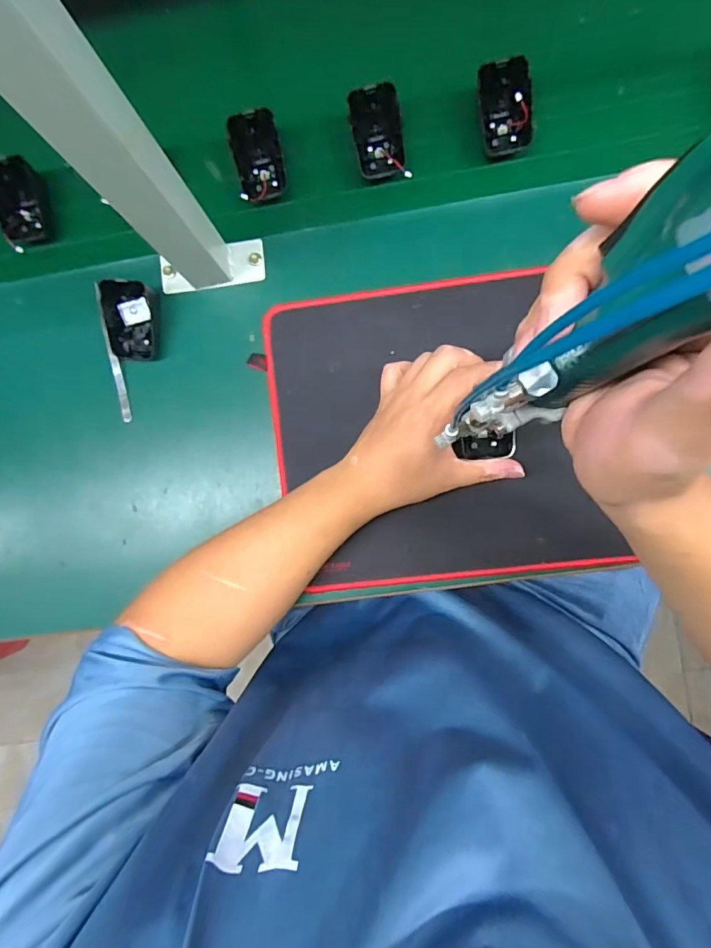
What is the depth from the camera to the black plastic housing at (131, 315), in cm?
43.9
